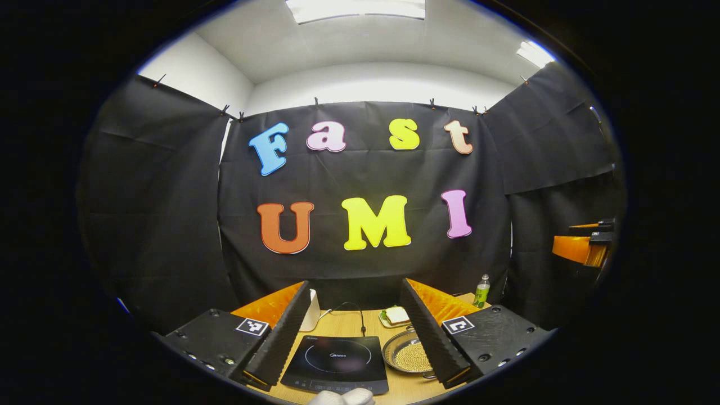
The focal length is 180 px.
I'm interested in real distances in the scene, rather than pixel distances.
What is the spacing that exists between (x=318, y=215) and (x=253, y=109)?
142.4cm

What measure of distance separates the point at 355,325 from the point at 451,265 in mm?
609

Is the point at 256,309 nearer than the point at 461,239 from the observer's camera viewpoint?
Yes

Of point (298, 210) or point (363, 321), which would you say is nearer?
point (363, 321)

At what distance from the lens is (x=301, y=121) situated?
3.090ft

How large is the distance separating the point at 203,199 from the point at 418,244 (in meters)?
1.171

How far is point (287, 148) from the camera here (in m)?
0.910

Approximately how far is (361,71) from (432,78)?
68.1cm

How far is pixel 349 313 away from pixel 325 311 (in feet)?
0.399

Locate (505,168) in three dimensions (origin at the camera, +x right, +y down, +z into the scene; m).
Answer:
(0.909, -0.257, 0.806)

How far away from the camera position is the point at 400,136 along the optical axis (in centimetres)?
95.3

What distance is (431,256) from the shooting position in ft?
2.790

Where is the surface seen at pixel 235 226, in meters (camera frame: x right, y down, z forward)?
(-0.671, 0.136, 0.816)

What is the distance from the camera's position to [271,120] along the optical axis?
0.935m

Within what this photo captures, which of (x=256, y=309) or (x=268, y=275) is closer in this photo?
(x=256, y=309)

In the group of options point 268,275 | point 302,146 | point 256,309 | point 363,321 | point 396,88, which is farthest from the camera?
point 396,88

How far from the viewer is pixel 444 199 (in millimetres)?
885

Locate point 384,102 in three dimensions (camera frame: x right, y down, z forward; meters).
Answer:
(0.169, -0.748, 0.973)

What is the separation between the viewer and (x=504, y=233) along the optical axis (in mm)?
790

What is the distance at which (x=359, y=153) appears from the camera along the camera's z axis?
0.926 meters

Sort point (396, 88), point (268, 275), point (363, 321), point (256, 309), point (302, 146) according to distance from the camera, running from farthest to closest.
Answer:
point (396, 88) > point (302, 146) > point (268, 275) > point (363, 321) > point (256, 309)

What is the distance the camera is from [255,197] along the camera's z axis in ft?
2.812

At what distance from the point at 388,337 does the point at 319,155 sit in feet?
3.338
